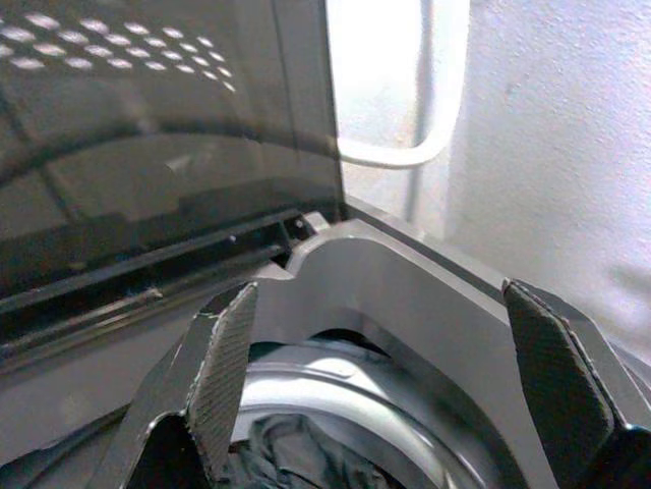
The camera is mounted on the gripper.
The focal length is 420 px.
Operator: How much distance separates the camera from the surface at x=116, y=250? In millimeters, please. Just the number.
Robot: 274
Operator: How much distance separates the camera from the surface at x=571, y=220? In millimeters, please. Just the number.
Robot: 572
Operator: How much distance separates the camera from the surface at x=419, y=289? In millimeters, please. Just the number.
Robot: 300
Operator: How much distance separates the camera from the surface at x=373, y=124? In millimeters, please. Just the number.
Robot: 577
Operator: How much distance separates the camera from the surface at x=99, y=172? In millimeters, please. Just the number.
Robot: 255
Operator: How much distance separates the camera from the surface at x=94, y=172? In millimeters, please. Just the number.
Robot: 254
